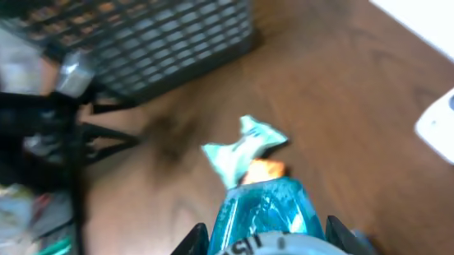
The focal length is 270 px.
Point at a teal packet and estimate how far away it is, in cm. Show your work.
Pixel: (231, 157)
Endpoints: (215, 170), (267, 123)
Apparent span = √((267 - 215)² + (170 - 123)²) = 70 px
True span ≈ 12.1 cm
Depth = focal length × true span / apparent span = 270 × 12.1 / 70 = 46.7 cm
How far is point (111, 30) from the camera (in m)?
0.409
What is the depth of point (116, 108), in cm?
49.4
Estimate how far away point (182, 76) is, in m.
0.543
